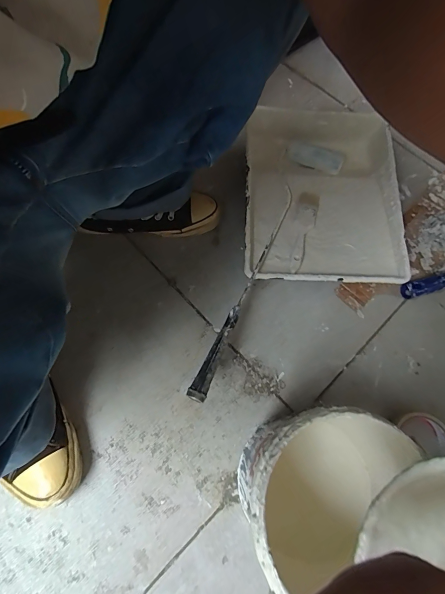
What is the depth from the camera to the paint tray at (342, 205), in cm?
60.2
